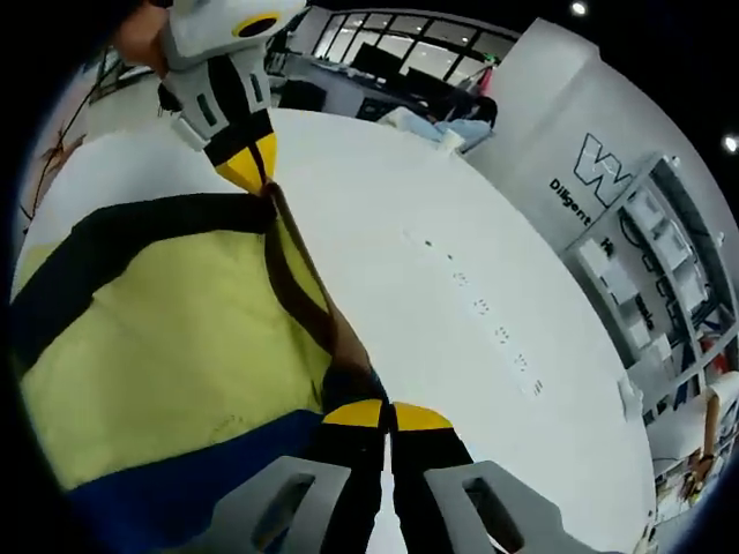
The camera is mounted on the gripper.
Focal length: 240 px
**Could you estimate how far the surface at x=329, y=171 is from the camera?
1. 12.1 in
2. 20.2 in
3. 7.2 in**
1

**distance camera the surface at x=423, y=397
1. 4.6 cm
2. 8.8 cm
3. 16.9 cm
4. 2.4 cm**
3

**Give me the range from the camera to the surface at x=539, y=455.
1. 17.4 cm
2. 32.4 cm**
1

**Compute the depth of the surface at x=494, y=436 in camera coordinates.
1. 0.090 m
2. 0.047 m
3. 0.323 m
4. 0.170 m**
4

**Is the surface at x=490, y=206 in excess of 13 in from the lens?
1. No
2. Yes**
2

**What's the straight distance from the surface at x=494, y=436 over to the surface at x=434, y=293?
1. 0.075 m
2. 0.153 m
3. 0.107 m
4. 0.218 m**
2

